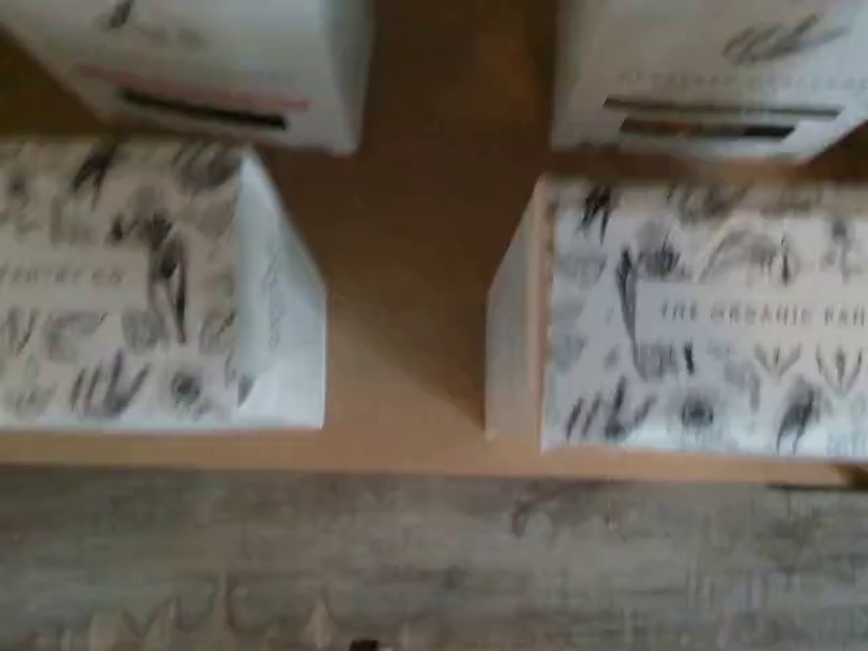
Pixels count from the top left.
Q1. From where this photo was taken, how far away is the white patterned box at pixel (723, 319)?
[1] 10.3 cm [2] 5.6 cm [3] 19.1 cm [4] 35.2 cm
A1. 3

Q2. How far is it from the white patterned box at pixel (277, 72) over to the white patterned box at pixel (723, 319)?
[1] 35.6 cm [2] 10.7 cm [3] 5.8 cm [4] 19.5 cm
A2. 4

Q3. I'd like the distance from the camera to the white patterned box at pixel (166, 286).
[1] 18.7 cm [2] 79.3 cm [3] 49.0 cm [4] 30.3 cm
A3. 1

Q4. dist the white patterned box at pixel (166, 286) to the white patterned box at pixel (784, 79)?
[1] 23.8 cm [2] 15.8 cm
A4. 1

